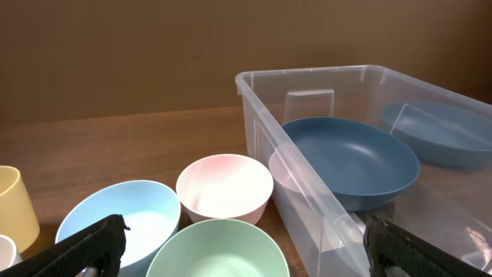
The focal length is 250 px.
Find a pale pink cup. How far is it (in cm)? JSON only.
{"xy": [224, 185], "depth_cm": 35.9}
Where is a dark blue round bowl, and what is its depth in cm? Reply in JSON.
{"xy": [364, 164], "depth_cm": 37.3}
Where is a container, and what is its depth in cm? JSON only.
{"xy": [440, 210], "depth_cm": 32.9}
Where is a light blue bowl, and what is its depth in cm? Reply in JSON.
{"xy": [141, 199], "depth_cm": 31.3}
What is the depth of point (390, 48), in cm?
63.6
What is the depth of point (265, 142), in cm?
30.5
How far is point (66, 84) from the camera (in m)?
0.52
